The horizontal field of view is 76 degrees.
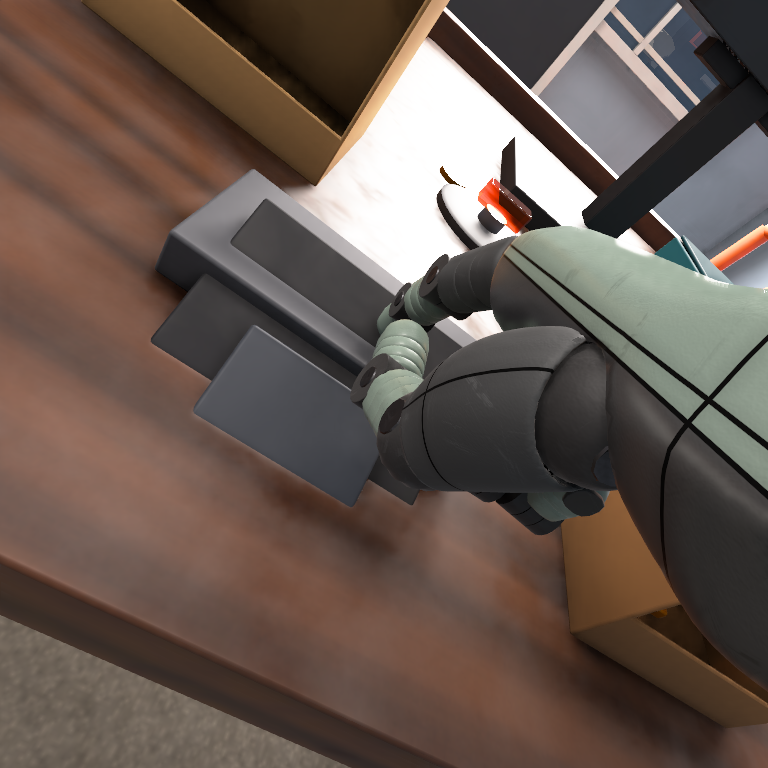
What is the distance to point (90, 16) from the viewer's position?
31.0cm

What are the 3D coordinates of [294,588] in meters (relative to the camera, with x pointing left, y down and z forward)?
(0.033, 0.075, 0.179)

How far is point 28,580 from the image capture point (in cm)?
13.9

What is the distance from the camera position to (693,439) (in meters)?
0.066

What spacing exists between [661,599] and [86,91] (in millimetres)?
387

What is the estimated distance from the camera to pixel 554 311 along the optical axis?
0.106 meters

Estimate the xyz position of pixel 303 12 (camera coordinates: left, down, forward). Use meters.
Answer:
(0.068, -0.314, 0.414)

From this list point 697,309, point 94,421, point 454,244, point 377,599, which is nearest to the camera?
point 697,309

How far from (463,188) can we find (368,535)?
432mm

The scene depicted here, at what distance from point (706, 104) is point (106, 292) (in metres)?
0.720

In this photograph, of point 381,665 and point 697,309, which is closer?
point 697,309

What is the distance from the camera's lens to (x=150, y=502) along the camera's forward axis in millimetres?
166

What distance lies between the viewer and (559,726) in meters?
0.215

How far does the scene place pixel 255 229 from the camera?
0.234m

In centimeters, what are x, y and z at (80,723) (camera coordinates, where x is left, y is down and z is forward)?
(42.8, 47.8, 69.2)

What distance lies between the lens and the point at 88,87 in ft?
0.884

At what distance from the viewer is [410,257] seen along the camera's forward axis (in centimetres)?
38.5

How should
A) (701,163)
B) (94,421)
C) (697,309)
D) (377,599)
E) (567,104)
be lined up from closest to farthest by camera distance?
(697,309), (94,421), (377,599), (701,163), (567,104)

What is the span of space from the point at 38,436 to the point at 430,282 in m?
0.147

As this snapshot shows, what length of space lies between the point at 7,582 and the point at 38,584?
1.3 cm

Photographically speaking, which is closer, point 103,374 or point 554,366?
point 554,366

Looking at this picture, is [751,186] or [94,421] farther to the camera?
[751,186]

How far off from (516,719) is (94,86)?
38.0 cm
